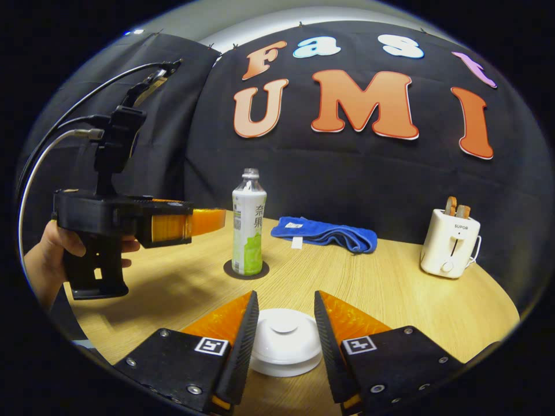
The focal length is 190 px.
**Question:** Is the spot at pixel (244,206) less than 49cm out from the lens? Answer yes or no.
**Answer:** yes

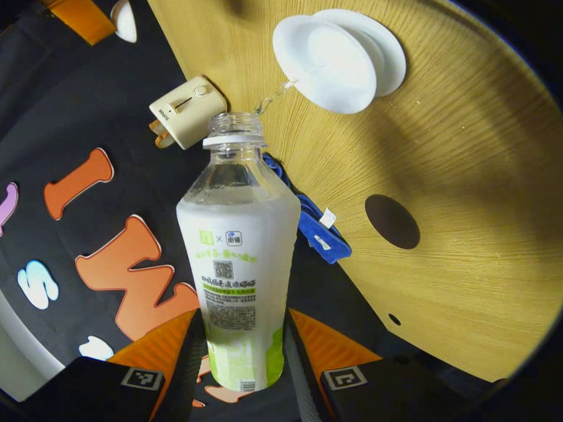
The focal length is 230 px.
**Question:** Is the spot at pixel (335,241) less than 94cm out from the lens? Answer yes or no.
**Answer:** yes

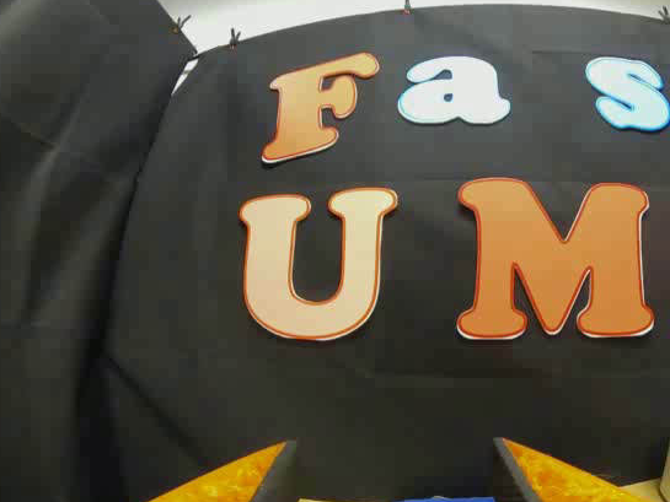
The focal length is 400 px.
**Question:** Is the spot at pixel (76,332) less than 200cm out from the lens? Answer yes or no.
**Answer:** yes

